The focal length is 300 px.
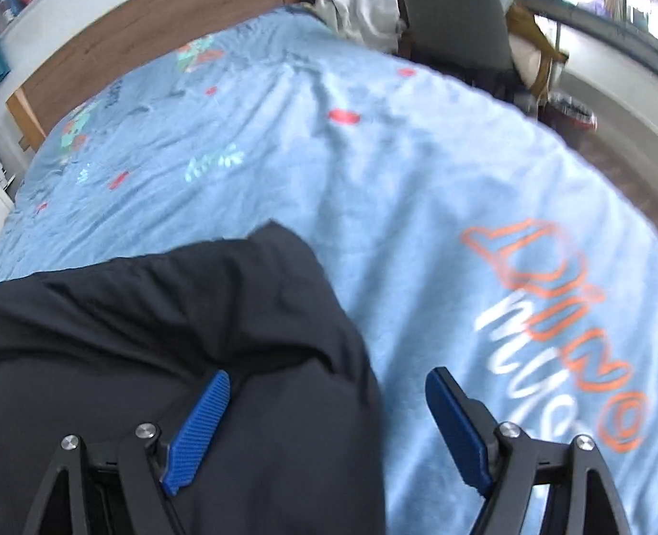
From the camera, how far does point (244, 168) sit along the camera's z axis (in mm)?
311

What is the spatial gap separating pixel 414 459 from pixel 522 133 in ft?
1.27

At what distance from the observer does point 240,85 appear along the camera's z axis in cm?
52.6

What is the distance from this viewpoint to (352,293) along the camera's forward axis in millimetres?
192

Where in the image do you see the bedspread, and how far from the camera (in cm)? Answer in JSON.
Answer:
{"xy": [475, 206], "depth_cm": 21.7}

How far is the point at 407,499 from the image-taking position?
11.3 centimetres

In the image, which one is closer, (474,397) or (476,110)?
(474,397)

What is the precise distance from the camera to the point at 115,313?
0.12m

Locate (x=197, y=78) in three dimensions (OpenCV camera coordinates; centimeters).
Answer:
(-37.4, -55.3, 66.4)

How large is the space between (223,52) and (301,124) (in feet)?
2.43

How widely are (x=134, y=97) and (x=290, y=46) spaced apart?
56.7cm

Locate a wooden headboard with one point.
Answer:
(140,33)

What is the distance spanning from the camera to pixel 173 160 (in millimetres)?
372

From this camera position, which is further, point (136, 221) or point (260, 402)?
point (136, 221)

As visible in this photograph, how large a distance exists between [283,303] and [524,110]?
172.0 centimetres

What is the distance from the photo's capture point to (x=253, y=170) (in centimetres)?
30.4

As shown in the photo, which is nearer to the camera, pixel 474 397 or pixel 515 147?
pixel 474 397

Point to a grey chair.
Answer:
[452, 19]

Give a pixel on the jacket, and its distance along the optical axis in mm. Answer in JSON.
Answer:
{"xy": [140, 341], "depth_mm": 123}

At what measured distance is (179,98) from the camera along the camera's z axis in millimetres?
587

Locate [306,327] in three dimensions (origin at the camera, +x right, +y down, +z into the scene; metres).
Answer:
(-0.010, 0.025, 0.124)
